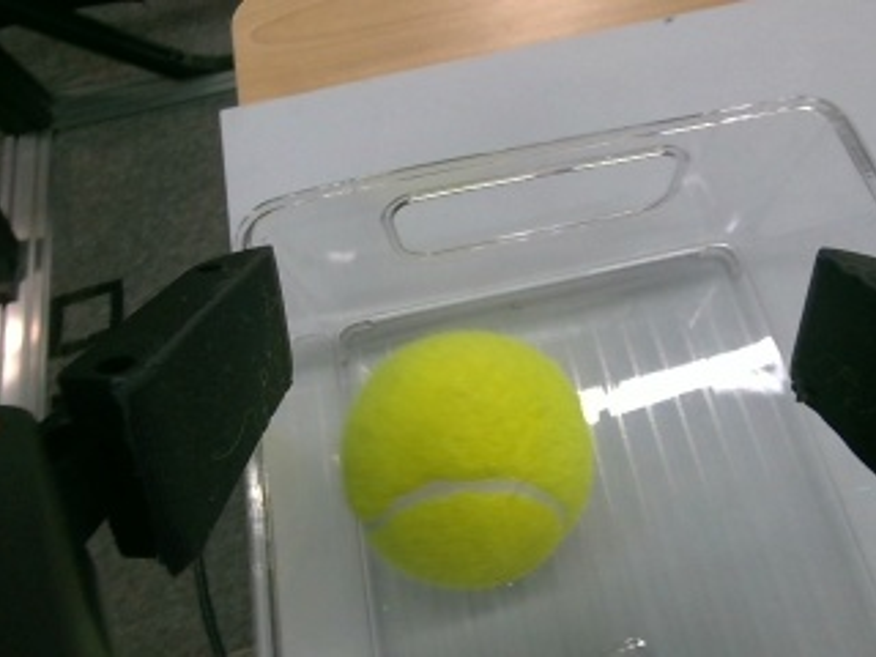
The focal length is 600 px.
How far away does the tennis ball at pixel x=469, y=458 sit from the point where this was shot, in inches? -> 5.5in
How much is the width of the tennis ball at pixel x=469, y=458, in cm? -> 6.4cm
